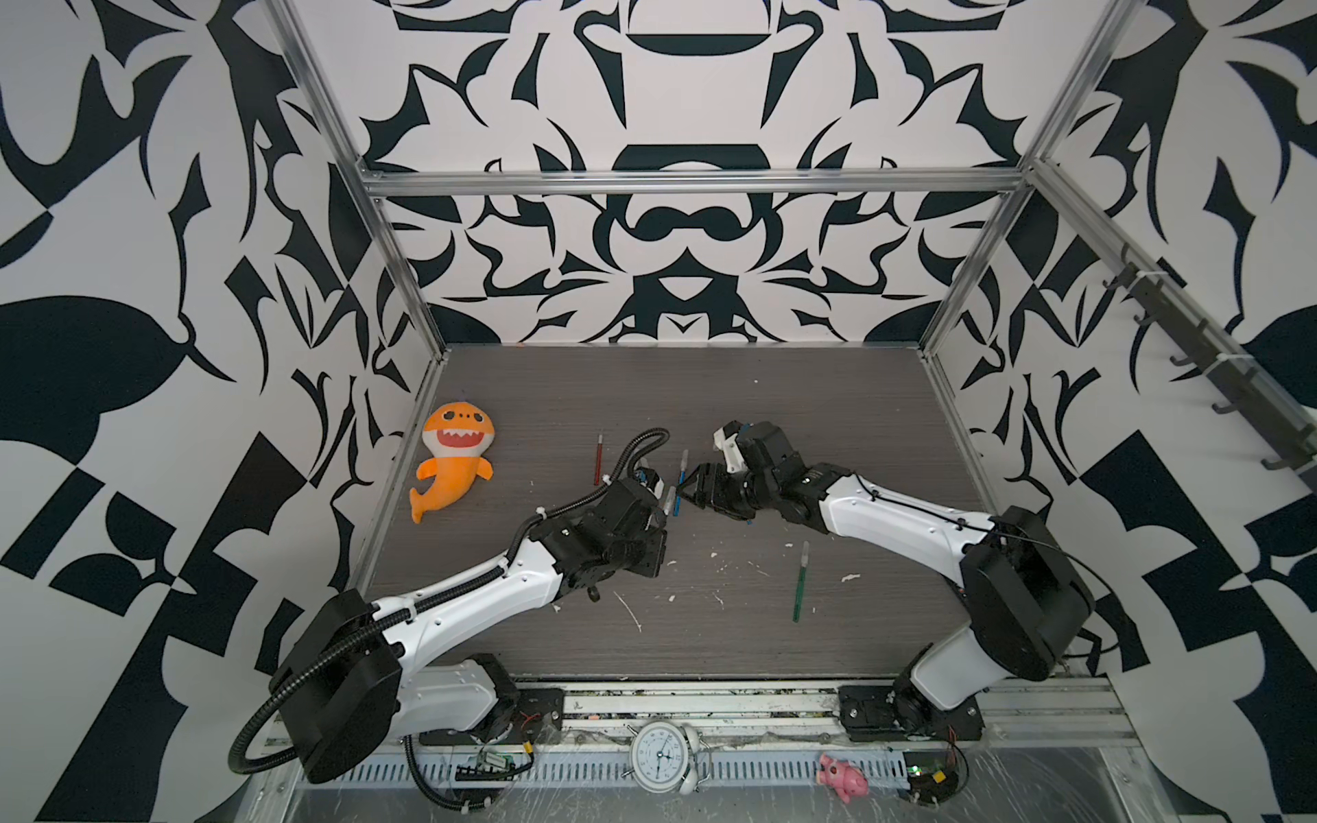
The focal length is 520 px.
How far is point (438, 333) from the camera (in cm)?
124.0
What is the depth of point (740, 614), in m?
0.85
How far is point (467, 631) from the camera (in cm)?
48.7
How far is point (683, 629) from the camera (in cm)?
83.7
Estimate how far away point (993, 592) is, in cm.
44.3
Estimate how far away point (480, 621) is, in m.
0.49
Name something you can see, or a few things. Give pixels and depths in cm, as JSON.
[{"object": "red knife", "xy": [597, 461], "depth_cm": 102.4}, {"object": "orange shark plush toy", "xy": [457, 435], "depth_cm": 97.1}, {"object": "green knife", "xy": [802, 570], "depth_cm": 88.8}]
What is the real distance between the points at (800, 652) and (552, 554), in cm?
47.7
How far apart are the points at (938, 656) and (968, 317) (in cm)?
79.8
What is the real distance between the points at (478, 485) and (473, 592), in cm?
53.3
